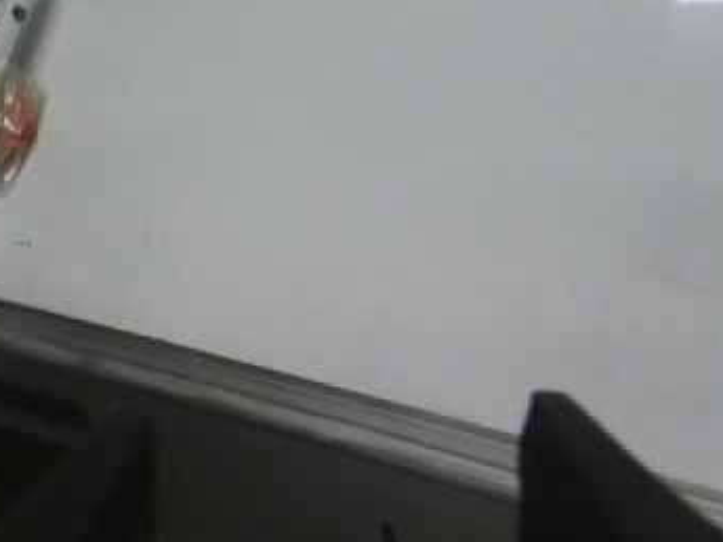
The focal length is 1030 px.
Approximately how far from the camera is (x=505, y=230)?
334 mm

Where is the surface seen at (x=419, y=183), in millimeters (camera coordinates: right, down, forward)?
(20, -30, 349)

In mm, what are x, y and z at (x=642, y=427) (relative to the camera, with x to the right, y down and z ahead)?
(82, 46, 308)

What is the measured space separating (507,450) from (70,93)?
0.229m

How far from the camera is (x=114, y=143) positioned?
40.5 cm

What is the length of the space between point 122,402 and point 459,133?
6.67 inches

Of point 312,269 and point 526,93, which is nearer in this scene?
point 526,93

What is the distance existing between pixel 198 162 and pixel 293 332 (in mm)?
78

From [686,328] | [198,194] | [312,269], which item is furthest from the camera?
[198,194]

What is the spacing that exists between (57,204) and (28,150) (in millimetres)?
29

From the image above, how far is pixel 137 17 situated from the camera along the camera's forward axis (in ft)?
1.339

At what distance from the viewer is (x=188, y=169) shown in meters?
0.389

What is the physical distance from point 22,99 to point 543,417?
13.48 inches

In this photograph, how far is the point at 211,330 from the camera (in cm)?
37.3

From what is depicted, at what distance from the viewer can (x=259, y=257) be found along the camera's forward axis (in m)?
0.370

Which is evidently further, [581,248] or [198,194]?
[198,194]

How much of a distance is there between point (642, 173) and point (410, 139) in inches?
3.11

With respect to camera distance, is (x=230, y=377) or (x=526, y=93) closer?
(x=526, y=93)

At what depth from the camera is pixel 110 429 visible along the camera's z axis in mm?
110

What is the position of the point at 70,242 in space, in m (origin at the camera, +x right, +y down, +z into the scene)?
(-0.115, -0.011, 0.406)

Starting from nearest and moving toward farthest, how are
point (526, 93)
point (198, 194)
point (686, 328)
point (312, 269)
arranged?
point (686, 328) → point (526, 93) → point (312, 269) → point (198, 194)

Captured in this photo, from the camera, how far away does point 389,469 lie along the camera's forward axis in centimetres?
33.7

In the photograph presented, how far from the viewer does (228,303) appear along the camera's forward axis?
372mm
